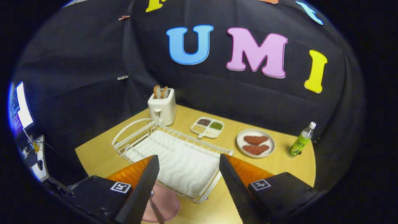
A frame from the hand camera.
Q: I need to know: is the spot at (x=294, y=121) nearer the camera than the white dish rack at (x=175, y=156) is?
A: No
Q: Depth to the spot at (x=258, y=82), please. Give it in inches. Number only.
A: 24.2
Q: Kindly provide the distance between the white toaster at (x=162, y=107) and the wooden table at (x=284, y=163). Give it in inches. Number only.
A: 25.4
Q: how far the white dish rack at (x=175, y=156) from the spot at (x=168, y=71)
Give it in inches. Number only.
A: 26.2
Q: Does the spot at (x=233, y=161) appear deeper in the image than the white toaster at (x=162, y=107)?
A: No
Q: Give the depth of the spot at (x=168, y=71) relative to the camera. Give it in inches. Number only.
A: 32.2
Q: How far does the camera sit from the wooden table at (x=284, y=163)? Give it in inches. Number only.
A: 15.5
